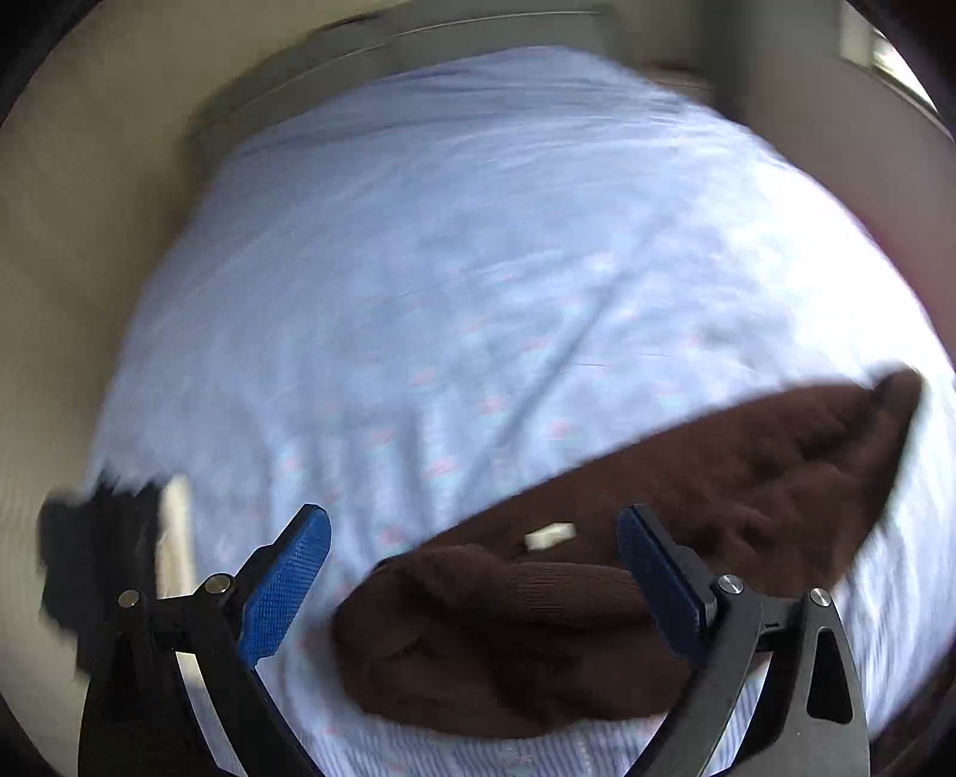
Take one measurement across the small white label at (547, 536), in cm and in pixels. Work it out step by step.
Physical size ~ 3.4 cm
Edges: (525, 546), (574, 526)
Apparent size = sqrt((574 - 525)**2 + (546 - 526)**2) = 53 px
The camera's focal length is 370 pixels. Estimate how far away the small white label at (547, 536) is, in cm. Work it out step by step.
Distance from the camera = focal length * physical size / apparent size = 370 * 3.4 / 53 = 23.7 cm
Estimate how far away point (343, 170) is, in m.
0.578
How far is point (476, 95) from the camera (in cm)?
71.3
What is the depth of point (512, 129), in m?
0.569
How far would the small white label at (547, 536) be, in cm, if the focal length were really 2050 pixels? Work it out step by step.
Distance from the camera = focal length * physical size / apparent size = 2050 * 3.4 / 53 = 131.5 cm
